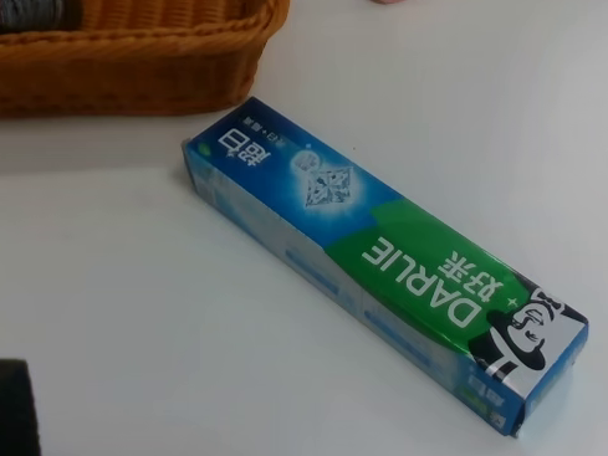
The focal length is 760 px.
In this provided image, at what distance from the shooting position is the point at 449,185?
465 mm

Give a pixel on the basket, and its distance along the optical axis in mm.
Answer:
[115, 62], 447 mm

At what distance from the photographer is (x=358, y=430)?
1.239 ft

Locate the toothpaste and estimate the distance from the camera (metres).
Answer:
[384, 264], 0.383 metres

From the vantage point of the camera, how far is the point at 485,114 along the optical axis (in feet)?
1.63

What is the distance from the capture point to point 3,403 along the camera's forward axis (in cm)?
10.8

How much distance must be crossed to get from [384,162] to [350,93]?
0.07 m

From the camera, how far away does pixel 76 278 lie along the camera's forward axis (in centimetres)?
44.0

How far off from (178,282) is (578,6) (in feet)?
1.17

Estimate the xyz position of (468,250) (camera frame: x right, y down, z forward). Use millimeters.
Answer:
(84, 11, 386)

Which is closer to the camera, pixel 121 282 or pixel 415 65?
pixel 121 282

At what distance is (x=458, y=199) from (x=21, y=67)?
0.887ft

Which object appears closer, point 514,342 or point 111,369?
point 514,342

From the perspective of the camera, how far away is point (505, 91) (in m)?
0.51

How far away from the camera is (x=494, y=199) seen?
0.46m

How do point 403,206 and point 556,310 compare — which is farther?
point 403,206

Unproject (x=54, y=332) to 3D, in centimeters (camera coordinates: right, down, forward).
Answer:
(-13.6, 5.7, 42.1)

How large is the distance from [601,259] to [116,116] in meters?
0.32

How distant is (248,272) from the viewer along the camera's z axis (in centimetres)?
43.6
